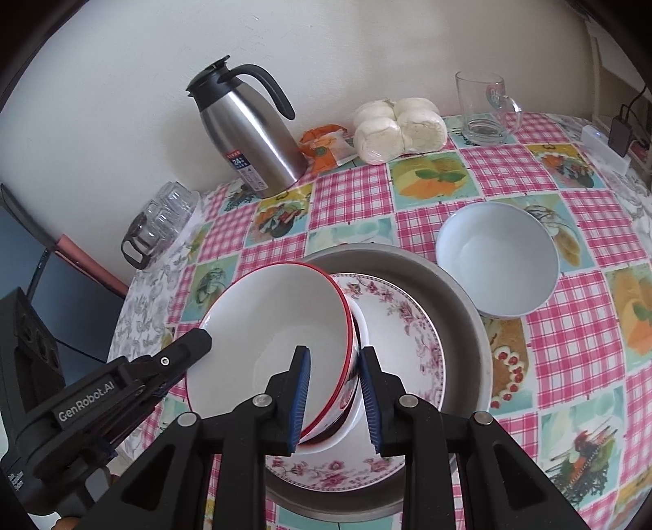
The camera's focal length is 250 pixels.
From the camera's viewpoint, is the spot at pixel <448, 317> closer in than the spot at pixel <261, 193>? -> yep
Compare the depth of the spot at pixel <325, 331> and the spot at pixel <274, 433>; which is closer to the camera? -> spot at pixel <274, 433>
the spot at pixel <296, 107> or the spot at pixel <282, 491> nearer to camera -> spot at pixel <282, 491>
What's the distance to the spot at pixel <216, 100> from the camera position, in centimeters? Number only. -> 28.2
